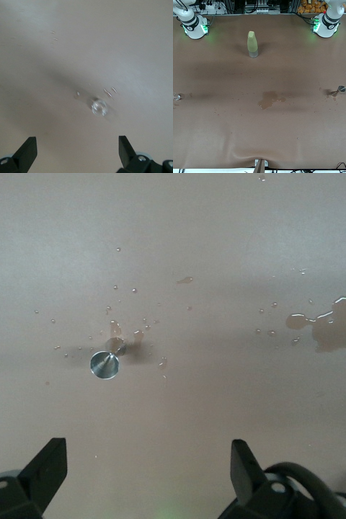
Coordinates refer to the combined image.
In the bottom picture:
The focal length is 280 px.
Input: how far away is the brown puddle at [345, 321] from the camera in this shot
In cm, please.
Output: 57.0 centimeters
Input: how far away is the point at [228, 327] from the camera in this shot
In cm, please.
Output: 56.2 centimeters
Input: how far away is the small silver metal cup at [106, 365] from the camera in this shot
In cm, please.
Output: 45.7 centimeters
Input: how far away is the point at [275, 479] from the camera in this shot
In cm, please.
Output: 16.6 centimeters
